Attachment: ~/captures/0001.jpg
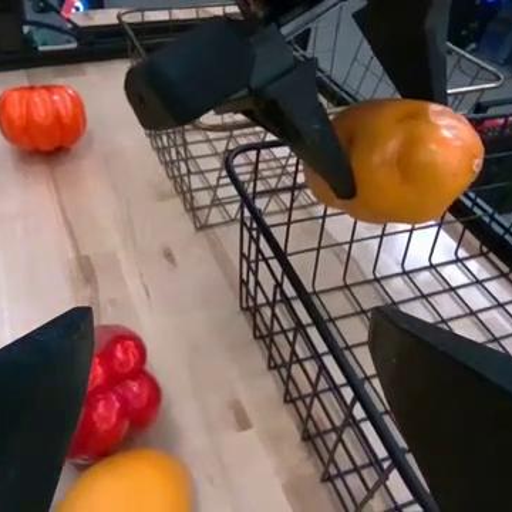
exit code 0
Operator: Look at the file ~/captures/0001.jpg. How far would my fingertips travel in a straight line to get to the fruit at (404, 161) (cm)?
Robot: About 13.6 cm.
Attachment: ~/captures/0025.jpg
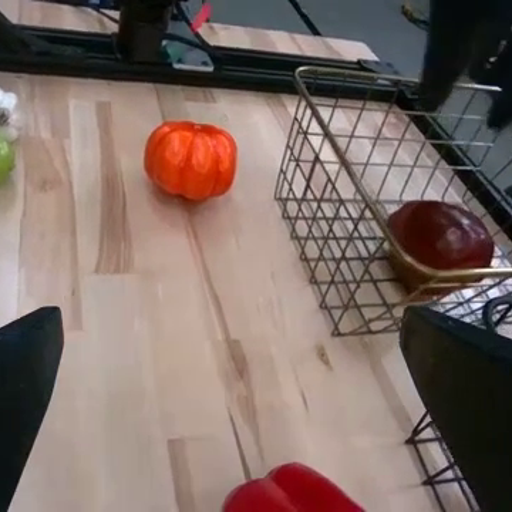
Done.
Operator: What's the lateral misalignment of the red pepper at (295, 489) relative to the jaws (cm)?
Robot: Right: 3.6 cm.
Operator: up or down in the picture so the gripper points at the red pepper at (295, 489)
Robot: Down.
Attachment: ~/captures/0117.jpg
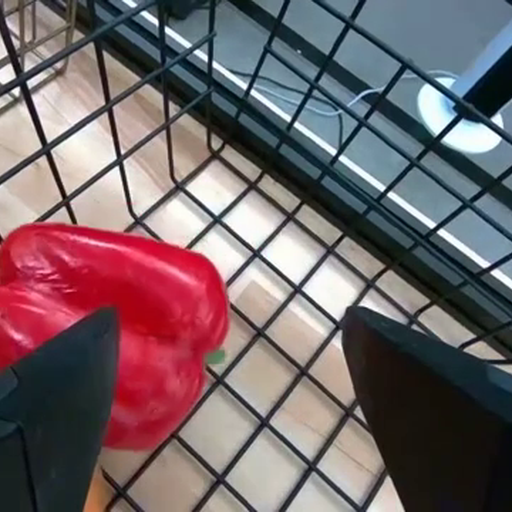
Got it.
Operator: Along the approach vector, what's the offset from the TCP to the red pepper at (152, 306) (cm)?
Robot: About 2.6 cm.
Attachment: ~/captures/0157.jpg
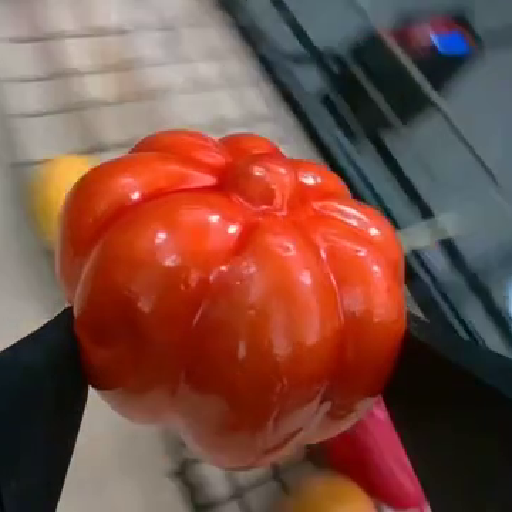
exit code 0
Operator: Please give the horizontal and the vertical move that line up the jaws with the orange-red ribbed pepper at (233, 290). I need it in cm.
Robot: Left: 0.5 cm, then up: 2.2 cm.
